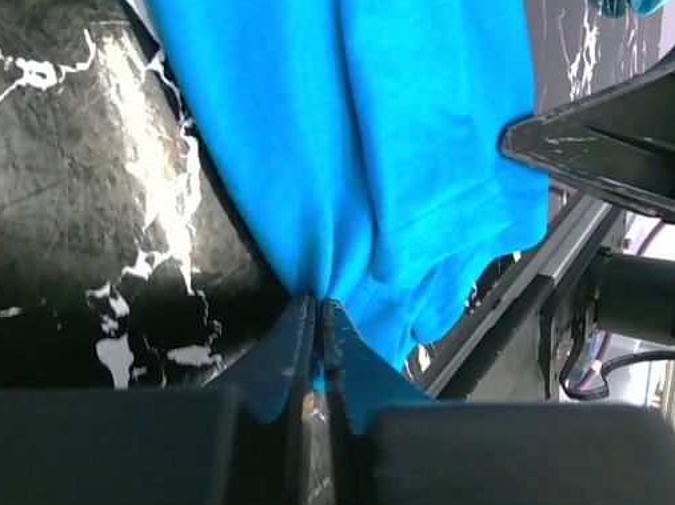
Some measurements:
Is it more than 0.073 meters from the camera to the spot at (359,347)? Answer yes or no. Yes.
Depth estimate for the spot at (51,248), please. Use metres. 0.098 meters.
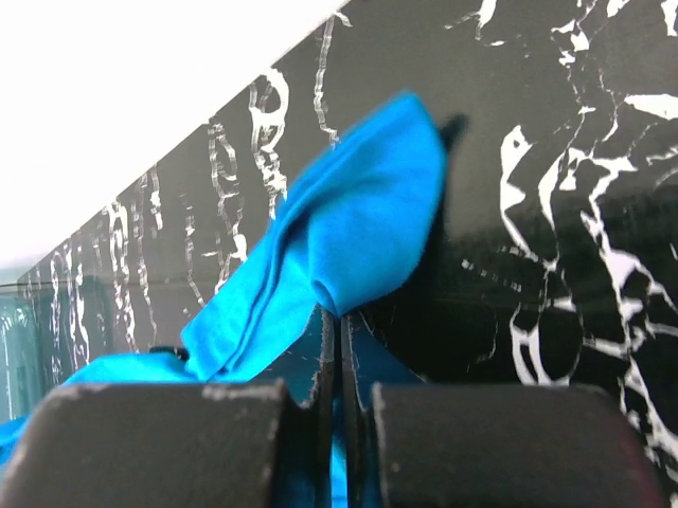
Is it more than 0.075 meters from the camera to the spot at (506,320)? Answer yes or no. Yes.
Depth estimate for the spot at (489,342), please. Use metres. 0.121 meters.
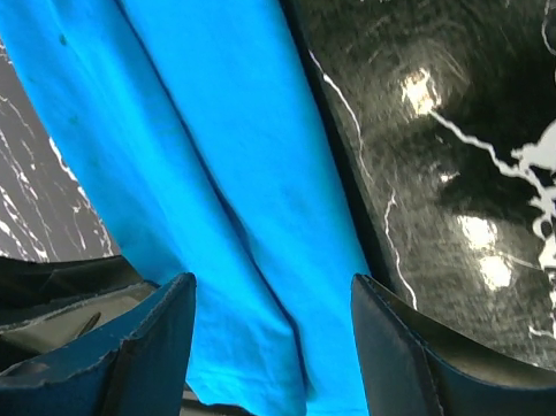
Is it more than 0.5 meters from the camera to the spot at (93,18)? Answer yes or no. No.
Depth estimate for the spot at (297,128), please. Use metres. 0.176 meters.
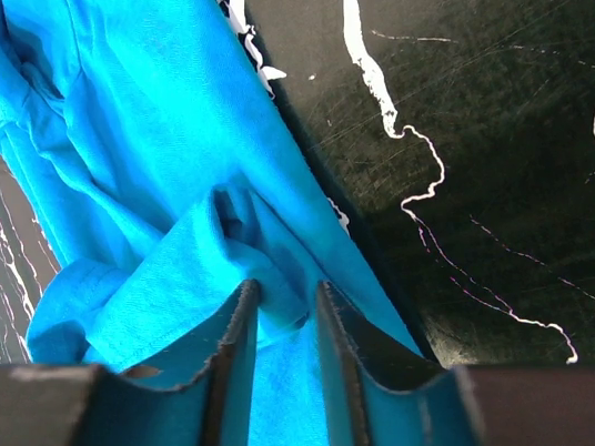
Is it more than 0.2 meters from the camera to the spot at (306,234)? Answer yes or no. No.
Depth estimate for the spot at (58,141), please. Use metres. 0.216 meters.
